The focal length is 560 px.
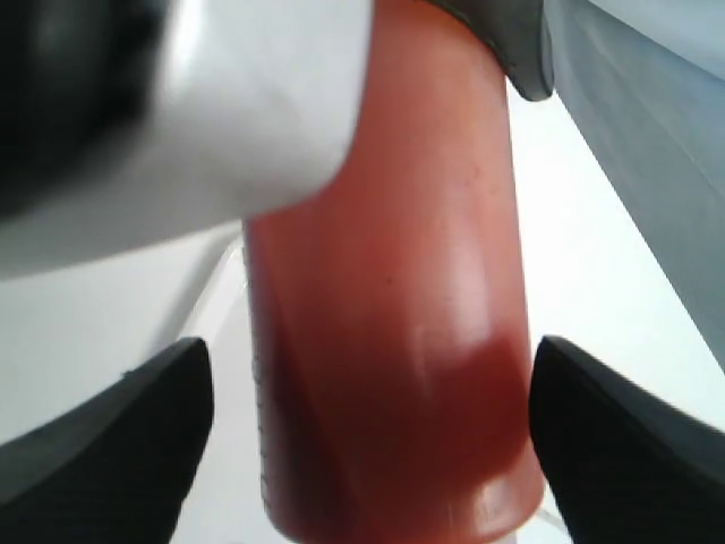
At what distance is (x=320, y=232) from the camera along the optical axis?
0.11 metres

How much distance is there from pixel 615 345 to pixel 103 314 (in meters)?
0.40

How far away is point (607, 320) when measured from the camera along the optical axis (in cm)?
48.8

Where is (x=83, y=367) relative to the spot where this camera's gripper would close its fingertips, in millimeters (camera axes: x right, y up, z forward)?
(-145, -26, 171)

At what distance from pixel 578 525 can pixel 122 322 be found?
0.883 ft

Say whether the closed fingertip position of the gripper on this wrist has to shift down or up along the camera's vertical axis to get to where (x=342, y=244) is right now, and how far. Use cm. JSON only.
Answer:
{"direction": "up", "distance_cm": 3.5}

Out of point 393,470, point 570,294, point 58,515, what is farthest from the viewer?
point 570,294

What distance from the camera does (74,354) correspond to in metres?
0.29

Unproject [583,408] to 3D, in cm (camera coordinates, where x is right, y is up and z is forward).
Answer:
(3.8, -2.7, 9.6)

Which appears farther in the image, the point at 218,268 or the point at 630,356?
the point at 630,356

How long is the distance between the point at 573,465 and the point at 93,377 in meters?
0.26

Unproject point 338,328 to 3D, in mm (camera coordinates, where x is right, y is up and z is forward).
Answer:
(-4, -15, 106)

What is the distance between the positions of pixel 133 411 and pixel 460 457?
59 mm

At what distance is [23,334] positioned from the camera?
285 millimetres

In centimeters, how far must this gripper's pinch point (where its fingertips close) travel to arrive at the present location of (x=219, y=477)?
21.0

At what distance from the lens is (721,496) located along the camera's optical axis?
0.201 feet

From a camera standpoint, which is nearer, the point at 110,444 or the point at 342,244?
the point at 110,444

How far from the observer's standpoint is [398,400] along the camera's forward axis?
0.345ft

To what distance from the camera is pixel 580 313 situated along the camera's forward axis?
1.559 feet

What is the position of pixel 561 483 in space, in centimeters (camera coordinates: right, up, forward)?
(3.7, -4.3, 10.5)

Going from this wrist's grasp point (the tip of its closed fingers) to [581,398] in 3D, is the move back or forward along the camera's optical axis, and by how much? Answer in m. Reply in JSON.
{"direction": "back", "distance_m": 0.024}

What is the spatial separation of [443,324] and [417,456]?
2.5cm

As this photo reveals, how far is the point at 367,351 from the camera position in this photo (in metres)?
0.10

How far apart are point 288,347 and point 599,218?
497 mm

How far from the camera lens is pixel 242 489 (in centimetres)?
29.9

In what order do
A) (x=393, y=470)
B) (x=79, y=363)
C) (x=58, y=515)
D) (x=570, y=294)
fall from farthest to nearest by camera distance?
(x=570, y=294), (x=79, y=363), (x=393, y=470), (x=58, y=515)
